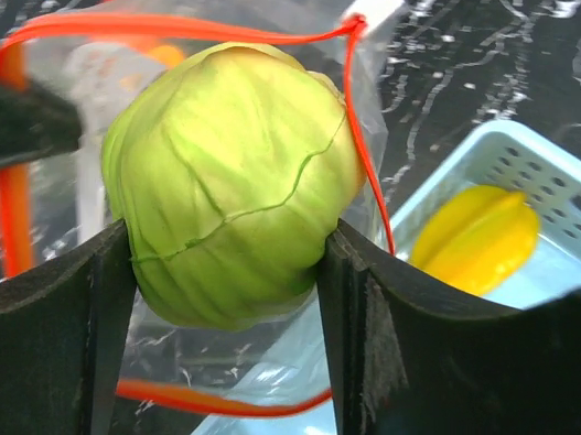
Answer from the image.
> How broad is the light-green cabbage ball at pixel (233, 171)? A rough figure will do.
7 cm
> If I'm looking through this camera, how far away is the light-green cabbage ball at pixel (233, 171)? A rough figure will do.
11 cm
